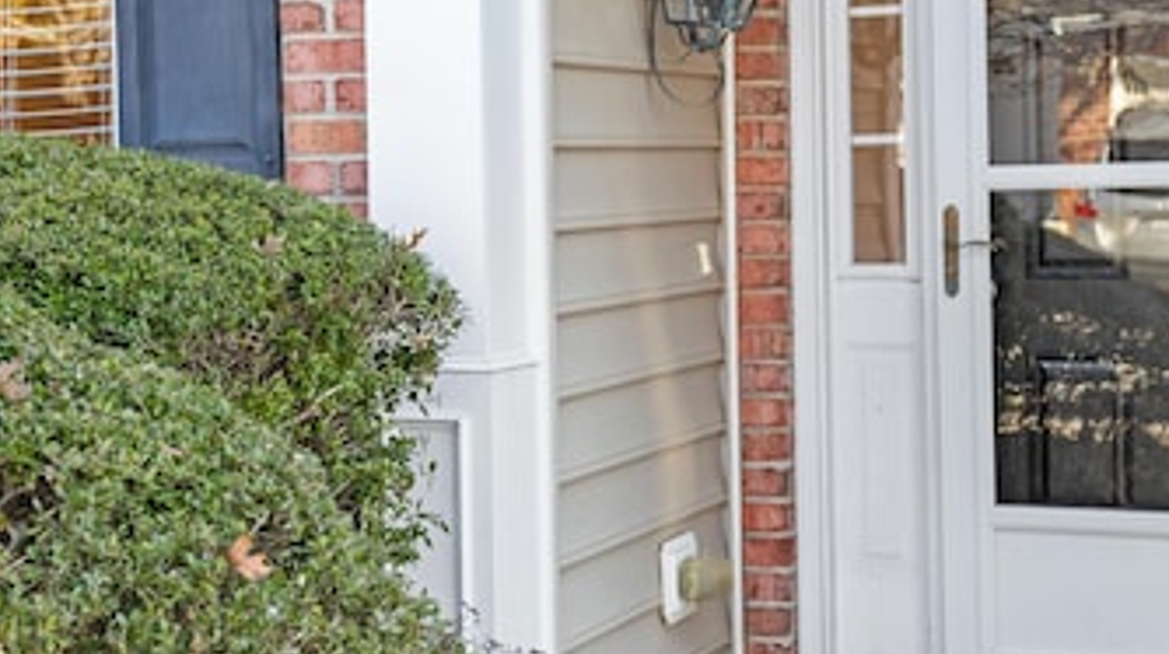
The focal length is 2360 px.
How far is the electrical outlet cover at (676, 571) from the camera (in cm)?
498.4
